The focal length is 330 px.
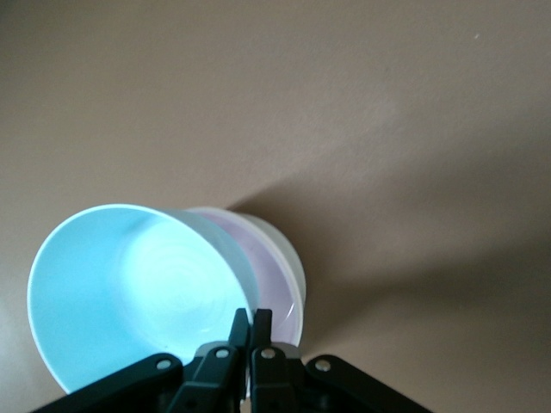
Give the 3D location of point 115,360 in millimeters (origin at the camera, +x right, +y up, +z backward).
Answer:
(-91, -86, -185)

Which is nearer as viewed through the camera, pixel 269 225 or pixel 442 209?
pixel 442 209

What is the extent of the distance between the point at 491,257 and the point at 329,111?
0.128 metres

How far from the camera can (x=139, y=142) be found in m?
0.272

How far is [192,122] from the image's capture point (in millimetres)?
250

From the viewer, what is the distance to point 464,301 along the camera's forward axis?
19.5 centimetres

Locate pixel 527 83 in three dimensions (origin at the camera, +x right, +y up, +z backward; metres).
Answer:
(0.128, 0.064, -0.169)

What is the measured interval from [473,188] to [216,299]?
15.9cm

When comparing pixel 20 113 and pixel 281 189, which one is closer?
pixel 281 189

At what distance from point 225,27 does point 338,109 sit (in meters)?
0.100

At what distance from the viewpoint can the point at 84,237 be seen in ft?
0.565

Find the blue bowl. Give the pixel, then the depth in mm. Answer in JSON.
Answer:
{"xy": [139, 293], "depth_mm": 201}

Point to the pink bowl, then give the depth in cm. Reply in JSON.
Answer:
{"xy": [277, 288], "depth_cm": 22.2}

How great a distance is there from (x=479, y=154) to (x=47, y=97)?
0.354 metres

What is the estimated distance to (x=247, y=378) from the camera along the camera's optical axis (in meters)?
0.127

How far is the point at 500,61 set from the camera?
172mm

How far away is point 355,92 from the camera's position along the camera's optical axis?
0.666 feet

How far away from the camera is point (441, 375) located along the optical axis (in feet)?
0.673

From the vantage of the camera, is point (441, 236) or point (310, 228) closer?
point (441, 236)
